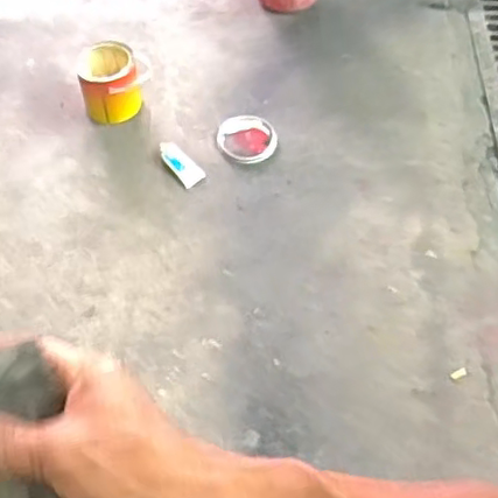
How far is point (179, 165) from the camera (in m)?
1.859
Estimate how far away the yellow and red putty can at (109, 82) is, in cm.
194.5
